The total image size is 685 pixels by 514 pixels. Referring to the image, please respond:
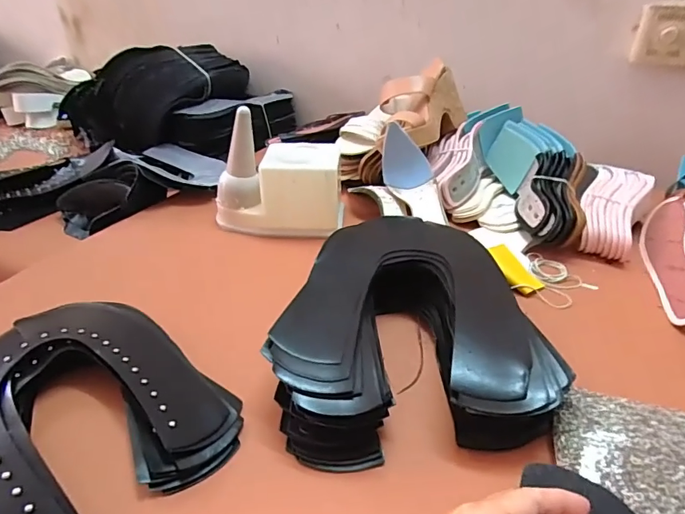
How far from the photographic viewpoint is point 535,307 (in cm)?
56.4

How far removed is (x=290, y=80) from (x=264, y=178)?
56.0cm

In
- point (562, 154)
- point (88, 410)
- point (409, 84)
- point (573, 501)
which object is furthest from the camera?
point (409, 84)

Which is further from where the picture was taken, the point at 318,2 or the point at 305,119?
the point at 305,119

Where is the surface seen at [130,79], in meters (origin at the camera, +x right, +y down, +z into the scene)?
(-0.435, -0.363, 0.924)

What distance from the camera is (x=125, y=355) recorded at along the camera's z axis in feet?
1.42

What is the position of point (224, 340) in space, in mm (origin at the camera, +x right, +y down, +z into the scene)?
(-174, 121, 663)

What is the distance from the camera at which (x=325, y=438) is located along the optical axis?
0.39 meters

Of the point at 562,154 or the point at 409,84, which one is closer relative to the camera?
the point at 562,154

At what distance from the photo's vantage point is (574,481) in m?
0.29

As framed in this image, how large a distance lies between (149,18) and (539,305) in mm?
1218

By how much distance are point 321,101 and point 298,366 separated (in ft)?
2.81

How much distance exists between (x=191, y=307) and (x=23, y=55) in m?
1.37

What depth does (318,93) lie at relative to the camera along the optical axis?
109.3 centimetres

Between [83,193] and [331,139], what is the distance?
0.45 m

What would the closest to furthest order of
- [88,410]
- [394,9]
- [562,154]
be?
1. [88,410]
2. [562,154]
3. [394,9]

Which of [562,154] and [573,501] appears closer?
[573,501]

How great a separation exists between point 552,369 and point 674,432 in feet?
0.35

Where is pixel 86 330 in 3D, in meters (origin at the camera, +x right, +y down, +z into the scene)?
(-0.264, 0.075, 0.463)

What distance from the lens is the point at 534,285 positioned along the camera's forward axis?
0.57 meters

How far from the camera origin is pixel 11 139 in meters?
1.20

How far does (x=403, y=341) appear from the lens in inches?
19.92

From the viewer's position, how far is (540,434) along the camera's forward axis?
407 mm
